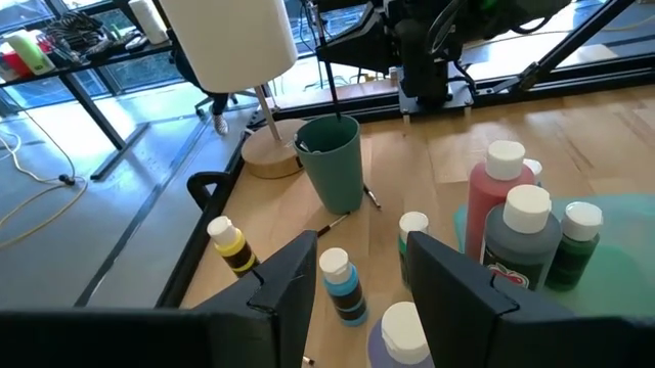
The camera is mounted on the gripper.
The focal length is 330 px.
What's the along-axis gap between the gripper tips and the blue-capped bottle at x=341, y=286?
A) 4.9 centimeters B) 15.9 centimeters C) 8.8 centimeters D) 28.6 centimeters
B
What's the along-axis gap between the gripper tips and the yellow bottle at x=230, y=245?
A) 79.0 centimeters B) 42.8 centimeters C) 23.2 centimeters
C
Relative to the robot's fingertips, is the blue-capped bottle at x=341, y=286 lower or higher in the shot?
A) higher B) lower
B
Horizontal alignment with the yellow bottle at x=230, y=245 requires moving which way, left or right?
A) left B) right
A
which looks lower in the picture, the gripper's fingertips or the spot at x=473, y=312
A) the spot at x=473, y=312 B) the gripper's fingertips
A
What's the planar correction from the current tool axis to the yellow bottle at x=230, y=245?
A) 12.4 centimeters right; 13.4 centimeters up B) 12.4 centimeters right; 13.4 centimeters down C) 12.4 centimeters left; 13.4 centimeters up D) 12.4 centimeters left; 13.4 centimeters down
D
